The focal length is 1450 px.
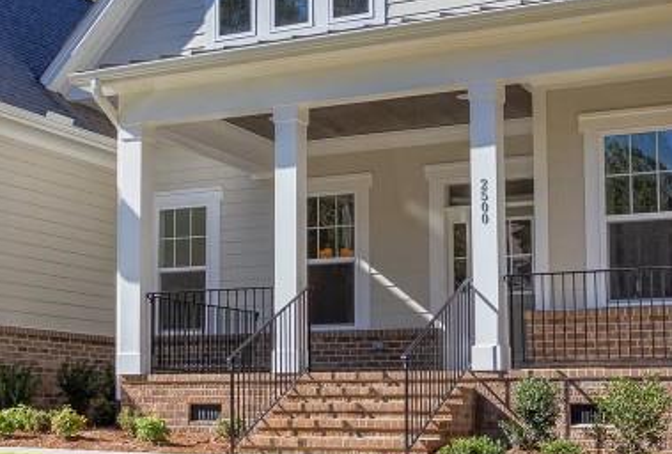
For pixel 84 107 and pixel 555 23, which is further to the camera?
pixel 84 107

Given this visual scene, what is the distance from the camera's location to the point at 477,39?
15657 millimetres

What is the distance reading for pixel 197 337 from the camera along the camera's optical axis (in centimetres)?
2014

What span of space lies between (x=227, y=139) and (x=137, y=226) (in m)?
2.86

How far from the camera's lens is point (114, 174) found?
71.7 feet

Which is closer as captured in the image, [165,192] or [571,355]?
[571,355]

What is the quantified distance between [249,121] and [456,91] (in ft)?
12.4

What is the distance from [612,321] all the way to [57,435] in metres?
6.16

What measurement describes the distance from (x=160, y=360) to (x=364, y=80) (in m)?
4.88

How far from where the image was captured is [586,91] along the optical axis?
17.0 m

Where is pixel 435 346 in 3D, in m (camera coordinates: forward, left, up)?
(18.77, -1.26, -1.52)

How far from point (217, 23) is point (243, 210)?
326 cm

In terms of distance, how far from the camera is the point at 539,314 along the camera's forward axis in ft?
53.5

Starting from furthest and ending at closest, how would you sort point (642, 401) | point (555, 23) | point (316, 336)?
point (316, 336) → point (555, 23) → point (642, 401)

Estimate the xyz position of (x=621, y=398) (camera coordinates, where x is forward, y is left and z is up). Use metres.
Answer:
(12.81, -2.46, -1.47)

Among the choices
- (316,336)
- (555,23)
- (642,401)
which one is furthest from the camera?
(316,336)

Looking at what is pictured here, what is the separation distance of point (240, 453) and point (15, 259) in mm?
6389

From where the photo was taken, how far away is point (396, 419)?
47.5ft

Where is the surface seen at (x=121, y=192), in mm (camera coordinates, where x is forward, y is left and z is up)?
(17574, 2609, 420)

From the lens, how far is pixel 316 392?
15358 millimetres

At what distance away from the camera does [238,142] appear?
20068 mm

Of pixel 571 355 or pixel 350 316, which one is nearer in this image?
pixel 571 355

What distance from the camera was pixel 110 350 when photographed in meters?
21.1
